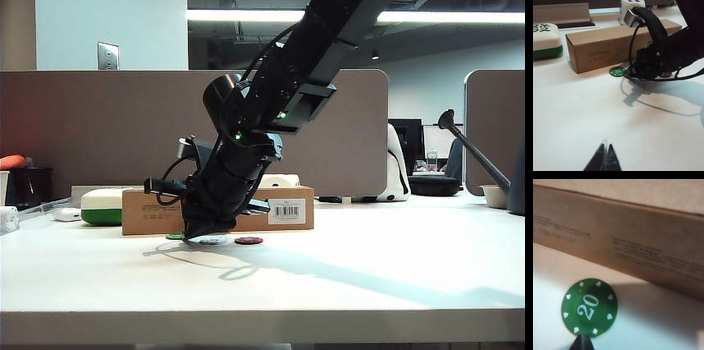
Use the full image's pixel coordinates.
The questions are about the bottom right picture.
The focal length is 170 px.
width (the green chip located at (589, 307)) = 39 mm
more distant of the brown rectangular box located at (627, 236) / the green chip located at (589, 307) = The green chip
